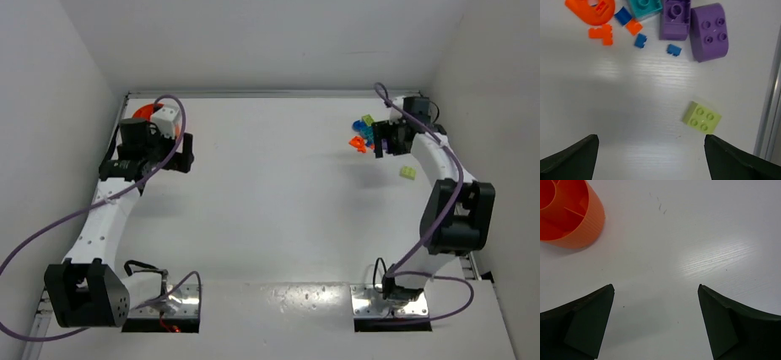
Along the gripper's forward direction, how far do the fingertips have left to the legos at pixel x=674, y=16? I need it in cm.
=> 14.3
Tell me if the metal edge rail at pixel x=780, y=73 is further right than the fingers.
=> Yes.
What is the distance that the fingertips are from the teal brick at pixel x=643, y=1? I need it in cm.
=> 16.3
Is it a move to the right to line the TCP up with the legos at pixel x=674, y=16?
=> Yes.
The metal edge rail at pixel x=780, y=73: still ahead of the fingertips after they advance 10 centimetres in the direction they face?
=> Yes.
